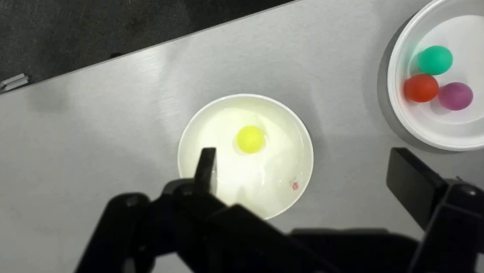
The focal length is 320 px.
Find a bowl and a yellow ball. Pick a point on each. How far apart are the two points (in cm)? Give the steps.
Bowl: at (283, 134), depth ≈ 45.8 cm
Yellow ball: at (250, 139), depth ≈ 44.5 cm
Gap in the image plane ≈ 5.0 cm
Depth gap = 45.8 - 44.5 = 1.3 cm
Total distance = sqrt(gap in the image plane^2 + depth gap^2) = sqrt(5.0^2 + 1.3^2) = 5.2 cm
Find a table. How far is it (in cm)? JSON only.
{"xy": [69, 156], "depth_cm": 49.7}
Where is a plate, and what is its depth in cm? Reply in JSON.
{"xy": [483, 42], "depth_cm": 44.2}
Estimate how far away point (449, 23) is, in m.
0.437
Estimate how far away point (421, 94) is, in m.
0.423
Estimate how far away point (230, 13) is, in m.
1.181
